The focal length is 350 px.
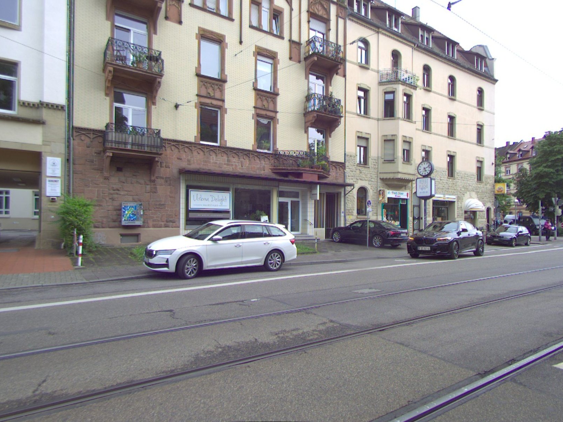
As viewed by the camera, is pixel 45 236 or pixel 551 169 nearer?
pixel 45 236

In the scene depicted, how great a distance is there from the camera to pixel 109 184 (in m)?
15.6

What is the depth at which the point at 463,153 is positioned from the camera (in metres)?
33.2

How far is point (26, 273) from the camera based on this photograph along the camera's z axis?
859 cm

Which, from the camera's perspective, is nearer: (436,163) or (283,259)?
(283,259)

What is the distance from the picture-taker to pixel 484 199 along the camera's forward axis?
116 feet

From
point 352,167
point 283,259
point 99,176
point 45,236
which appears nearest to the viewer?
point 283,259

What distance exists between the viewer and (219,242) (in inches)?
374

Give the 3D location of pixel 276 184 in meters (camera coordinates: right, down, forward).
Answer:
(-0.31, -1.58, 21.50)

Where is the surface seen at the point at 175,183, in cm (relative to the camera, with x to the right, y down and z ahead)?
(-532, -133, 1729)

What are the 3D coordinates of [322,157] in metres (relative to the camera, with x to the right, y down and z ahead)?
(2.68, -3.36, 22.62)

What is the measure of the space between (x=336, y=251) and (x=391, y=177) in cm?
1288

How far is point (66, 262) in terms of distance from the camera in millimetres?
9942

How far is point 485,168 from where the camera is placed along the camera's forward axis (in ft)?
117

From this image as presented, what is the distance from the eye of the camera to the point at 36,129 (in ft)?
45.4

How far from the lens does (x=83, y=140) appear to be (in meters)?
15.0

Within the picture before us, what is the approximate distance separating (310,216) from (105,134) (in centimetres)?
1256

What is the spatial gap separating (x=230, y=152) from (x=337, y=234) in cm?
799

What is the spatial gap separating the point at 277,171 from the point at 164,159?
22.1 feet

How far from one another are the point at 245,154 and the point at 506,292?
585 inches

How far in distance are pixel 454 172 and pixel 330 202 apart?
14.9 m

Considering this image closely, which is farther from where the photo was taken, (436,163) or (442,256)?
(436,163)

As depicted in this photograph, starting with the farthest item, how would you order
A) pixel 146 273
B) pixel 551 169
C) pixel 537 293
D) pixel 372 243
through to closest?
pixel 551 169 → pixel 372 243 → pixel 146 273 → pixel 537 293
